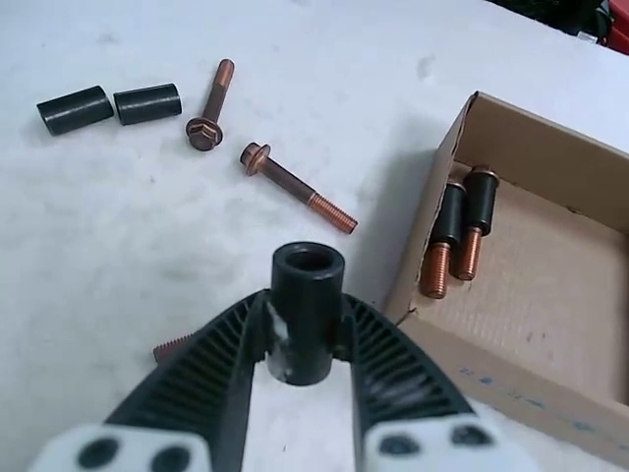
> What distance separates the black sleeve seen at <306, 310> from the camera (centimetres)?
12.0
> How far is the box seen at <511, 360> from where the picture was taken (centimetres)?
17.7
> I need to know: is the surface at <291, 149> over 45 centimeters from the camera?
No
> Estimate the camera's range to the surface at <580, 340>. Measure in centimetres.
24.2
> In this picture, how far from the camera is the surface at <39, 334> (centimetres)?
19.3
